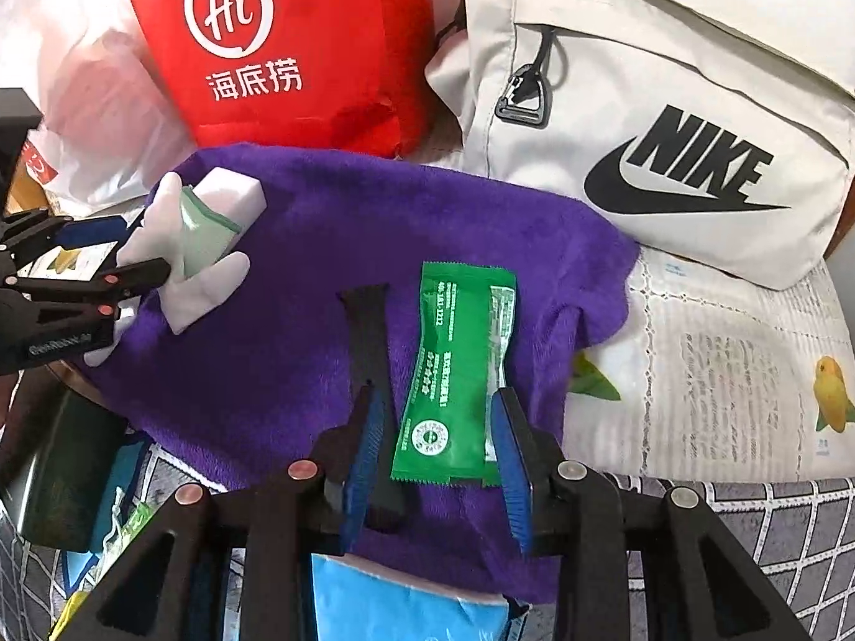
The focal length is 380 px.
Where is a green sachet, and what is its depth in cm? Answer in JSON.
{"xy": [453, 374], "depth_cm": 18.6}
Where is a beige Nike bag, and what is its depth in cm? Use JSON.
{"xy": [665, 107], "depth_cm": 16.4}
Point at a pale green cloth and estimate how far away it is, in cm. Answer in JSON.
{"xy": [211, 225], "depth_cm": 20.8}
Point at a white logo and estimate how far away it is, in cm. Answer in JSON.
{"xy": [265, 8], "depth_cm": 18.0}
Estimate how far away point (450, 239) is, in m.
0.238
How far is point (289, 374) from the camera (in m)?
0.196
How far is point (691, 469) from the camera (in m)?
0.157
